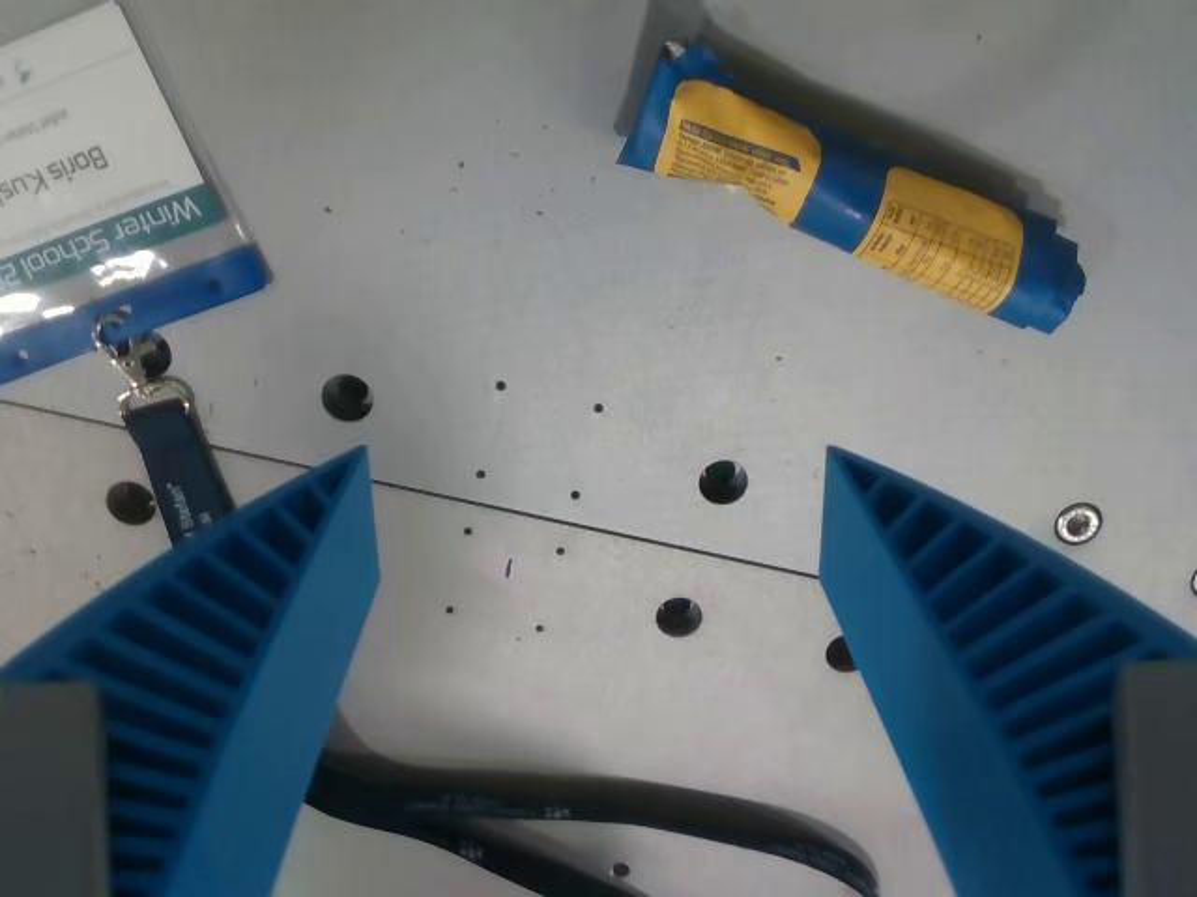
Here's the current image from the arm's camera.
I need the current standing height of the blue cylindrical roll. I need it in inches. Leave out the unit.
1.3
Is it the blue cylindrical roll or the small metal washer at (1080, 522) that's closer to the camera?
blue cylindrical roll
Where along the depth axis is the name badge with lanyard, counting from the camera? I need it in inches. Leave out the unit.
16.1
